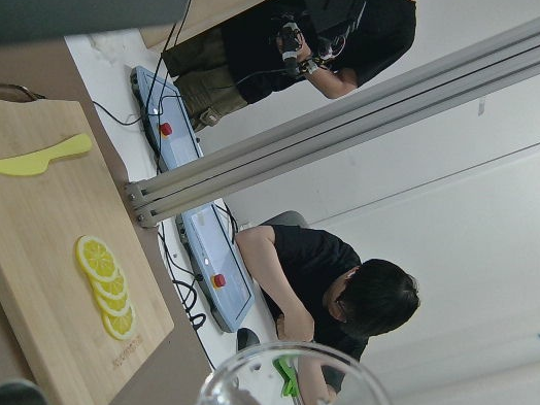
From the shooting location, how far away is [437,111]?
59.3 centimetres

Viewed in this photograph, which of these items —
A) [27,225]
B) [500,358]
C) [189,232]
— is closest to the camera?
[27,225]

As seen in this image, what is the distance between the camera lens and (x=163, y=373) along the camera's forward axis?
1.994 feet

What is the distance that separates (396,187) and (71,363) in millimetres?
2260

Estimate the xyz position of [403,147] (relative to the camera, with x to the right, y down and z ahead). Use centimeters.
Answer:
(68.3, -28.1, 248.0)

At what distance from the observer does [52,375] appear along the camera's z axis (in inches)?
16.28

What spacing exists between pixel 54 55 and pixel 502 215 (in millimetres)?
2368

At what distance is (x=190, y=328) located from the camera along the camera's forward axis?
715 millimetres

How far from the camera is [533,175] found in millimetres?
2406

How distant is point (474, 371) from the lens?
2.411 meters

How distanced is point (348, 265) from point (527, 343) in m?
1.393

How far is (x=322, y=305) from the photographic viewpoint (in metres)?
1.468

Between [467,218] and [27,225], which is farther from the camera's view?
[467,218]

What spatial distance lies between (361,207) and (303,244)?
3.999 feet

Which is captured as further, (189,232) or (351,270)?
(351,270)

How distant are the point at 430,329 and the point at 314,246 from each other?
1506mm

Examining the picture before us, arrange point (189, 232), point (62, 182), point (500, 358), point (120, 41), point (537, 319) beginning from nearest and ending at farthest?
point (62, 182)
point (189, 232)
point (120, 41)
point (500, 358)
point (537, 319)

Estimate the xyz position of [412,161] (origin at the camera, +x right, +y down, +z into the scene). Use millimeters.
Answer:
(731, -212, 2484)

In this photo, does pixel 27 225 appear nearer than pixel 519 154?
Yes

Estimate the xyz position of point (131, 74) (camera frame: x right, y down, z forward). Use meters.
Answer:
(-0.323, -0.298, 1.095)

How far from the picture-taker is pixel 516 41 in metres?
0.563

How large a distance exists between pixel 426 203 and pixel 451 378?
34.87 inches

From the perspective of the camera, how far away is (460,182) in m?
2.469
